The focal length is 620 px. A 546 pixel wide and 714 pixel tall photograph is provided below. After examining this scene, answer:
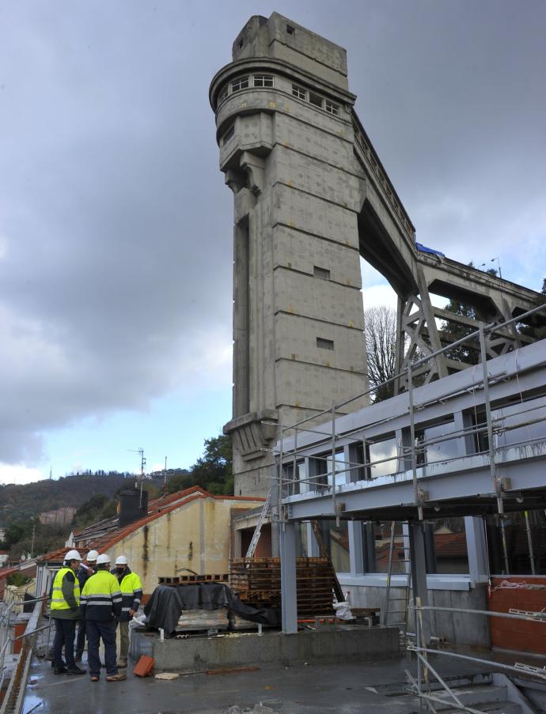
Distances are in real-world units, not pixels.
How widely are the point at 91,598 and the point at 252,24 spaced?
97.0 feet

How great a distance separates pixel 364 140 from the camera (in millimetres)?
34500

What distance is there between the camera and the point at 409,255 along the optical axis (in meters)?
36.8

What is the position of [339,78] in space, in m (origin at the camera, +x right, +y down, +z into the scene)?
(3.47, -14.63, 32.34)

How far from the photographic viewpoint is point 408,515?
11195 mm

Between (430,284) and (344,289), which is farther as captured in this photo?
(430,284)

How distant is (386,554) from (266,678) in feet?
28.5

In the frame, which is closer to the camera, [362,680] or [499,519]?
[362,680]

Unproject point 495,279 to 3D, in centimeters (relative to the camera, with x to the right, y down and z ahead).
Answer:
(1504, -524, 4156)

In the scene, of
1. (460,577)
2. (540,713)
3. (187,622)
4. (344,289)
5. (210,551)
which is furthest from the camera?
(344,289)

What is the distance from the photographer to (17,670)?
8875mm

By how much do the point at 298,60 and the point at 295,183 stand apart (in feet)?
23.2

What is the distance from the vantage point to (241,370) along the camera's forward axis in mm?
28734

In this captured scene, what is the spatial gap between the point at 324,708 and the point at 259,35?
30282mm

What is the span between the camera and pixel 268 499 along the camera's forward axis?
58.6 ft

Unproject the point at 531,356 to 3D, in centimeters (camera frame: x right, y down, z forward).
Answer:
(399, -1, 950)

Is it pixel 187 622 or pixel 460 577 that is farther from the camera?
pixel 460 577

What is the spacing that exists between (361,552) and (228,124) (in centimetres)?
2146

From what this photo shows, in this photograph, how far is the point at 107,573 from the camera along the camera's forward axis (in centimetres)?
997

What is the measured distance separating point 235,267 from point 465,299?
63.8 feet

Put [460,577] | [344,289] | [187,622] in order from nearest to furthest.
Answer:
[187,622], [460,577], [344,289]

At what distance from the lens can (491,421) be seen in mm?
7430

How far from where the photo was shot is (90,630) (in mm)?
9781
